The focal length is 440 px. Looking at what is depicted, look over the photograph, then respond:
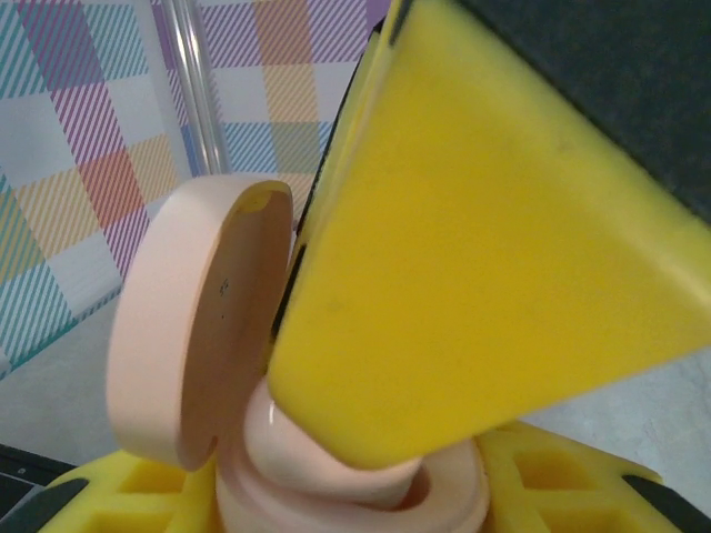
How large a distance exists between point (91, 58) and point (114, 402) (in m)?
0.66

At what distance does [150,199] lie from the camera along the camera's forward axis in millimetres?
675

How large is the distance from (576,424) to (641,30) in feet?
1.30

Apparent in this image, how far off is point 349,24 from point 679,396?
60.2cm

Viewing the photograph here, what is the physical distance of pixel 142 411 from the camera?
0.04 m

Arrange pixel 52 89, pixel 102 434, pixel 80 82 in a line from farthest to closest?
pixel 80 82, pixel 52 89, pixel 102 434

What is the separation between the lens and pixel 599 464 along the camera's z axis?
0.06 m

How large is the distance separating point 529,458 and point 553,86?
0.188 feet

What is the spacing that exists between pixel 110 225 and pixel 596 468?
2.164ft

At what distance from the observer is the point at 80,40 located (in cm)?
53.6

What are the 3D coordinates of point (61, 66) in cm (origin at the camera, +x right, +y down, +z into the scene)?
(-34.4, -24.2, 51.7)

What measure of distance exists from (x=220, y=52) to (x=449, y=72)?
2.567 ft

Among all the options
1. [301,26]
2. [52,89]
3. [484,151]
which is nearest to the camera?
[484,151]

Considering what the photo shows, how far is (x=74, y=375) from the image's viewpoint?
17.72 inches

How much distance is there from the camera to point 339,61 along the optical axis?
65.8 centimetres

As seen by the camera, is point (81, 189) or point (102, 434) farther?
point (81, 189)

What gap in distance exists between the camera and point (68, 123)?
531 millimetres

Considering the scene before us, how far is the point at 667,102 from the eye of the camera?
2.9cm

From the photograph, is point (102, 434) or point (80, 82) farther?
point (80, 82)

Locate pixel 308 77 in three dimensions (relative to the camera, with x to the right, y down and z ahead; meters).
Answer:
(-0.064, -0.300, 0.683)

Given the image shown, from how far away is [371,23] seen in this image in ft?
2.03

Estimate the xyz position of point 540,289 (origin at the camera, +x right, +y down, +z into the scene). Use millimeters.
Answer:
(14, 2, 33)

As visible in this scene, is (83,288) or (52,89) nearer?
(52,89)
